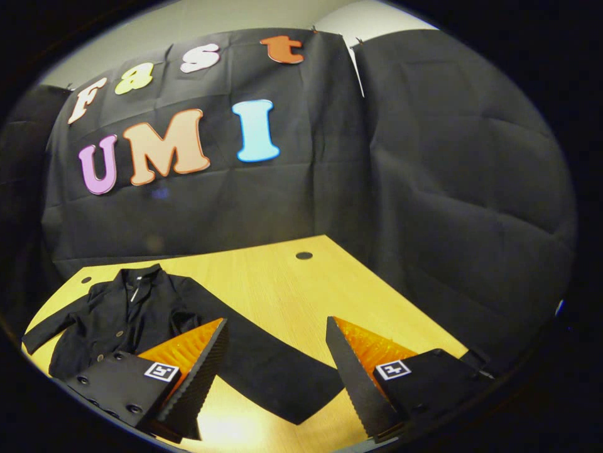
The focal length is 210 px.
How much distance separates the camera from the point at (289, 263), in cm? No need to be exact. Its depth is about 59 cm.
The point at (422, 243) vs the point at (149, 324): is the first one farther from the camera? yes
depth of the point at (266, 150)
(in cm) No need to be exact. Depth: 77 cm.
